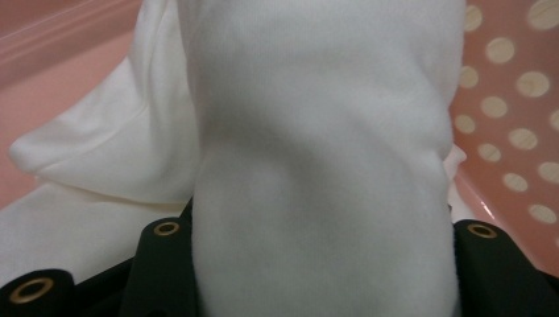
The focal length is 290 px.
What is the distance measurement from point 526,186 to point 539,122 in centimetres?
2.9

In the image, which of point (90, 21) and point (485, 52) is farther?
point (90, 21)

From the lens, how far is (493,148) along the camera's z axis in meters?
0.114

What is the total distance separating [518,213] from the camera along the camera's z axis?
119mm

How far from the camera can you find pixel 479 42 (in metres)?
0.099

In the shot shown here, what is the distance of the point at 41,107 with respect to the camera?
136 mm

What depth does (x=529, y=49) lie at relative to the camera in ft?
0.288

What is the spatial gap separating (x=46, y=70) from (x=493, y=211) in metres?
0.223

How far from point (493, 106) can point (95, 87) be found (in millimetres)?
165

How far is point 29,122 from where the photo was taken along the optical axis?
0.134m

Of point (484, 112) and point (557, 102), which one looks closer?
point (557, 102)

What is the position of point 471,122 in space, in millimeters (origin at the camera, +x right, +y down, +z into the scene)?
(79, -15, 116)

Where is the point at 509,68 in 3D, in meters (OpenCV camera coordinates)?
(0.078, -0.030, 0.095)

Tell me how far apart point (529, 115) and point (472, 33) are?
34 millimetres

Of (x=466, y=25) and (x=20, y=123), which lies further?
(x=20, y=123)

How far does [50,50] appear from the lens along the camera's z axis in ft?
0.469

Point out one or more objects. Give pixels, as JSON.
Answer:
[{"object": "white cloth", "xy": [317, 132]}]

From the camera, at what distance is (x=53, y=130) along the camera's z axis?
12.0 centimetres
